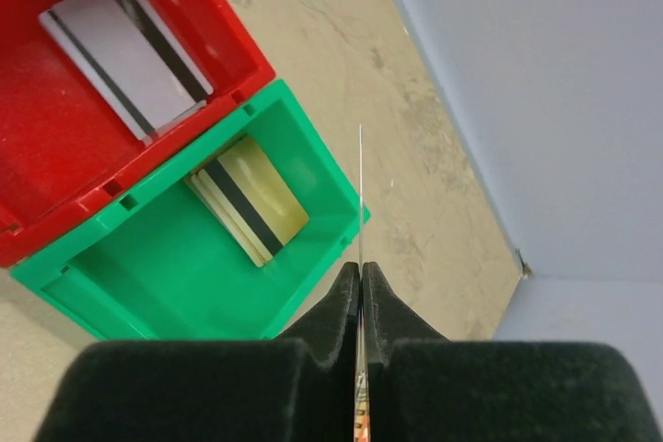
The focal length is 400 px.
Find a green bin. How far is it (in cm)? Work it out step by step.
Pixel: (149, 275)
Edges: (95, 336), (336, 164)
Size in pixels = sqrt((336 - 95)**2 + (336 - 164)**2) = 296 px
True size ~ 18.2 cm
Depth = focal length * true size / size in pixels = 400 * 18.2 / 296 = 24.6 cm
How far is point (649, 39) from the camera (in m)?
0.365
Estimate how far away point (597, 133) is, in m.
0.453
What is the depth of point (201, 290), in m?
0.293
